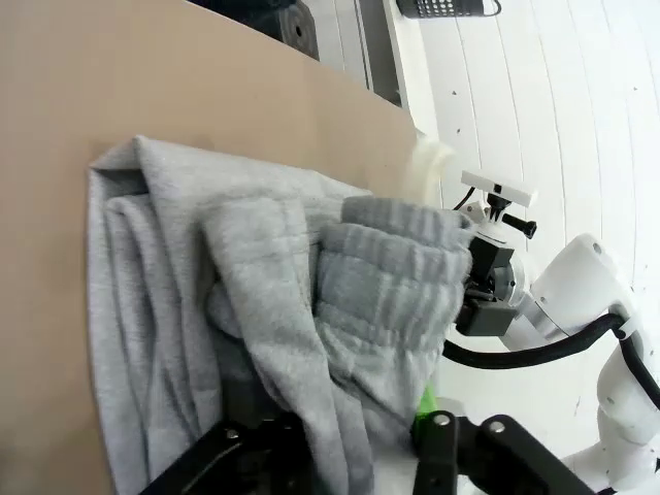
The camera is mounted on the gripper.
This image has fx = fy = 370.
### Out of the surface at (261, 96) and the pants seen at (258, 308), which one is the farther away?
The surface at (261, 96)

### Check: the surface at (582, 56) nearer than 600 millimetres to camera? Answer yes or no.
No

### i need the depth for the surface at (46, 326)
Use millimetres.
84 millimetres

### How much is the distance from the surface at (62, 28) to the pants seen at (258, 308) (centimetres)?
11.3 centimetres

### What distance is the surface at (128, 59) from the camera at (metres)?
0.113 metres

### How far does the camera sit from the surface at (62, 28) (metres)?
0.084 metres

